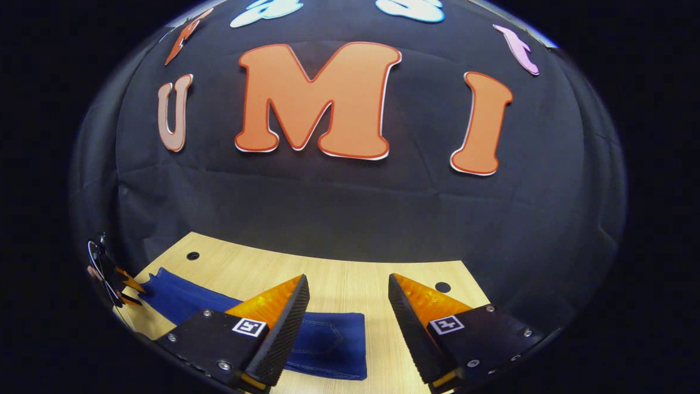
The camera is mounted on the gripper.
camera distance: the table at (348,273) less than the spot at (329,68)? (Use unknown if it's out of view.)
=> Nope
